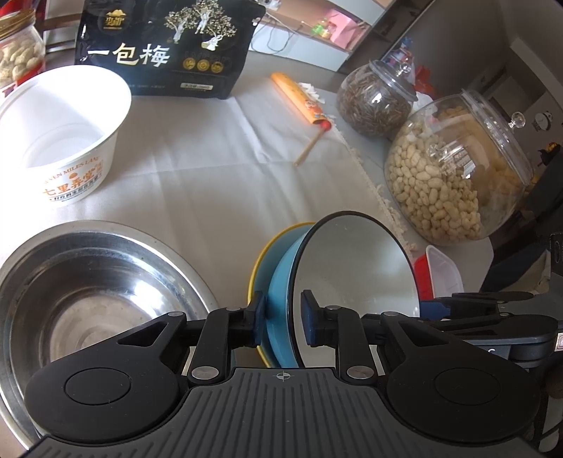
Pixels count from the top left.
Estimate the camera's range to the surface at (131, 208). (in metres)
about 0.223m
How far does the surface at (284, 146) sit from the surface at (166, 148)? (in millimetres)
about 171mm
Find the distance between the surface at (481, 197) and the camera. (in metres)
about 0.343m
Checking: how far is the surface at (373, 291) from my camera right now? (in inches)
about 8.1in
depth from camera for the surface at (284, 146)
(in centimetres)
about 37.4cm
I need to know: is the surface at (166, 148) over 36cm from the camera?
no
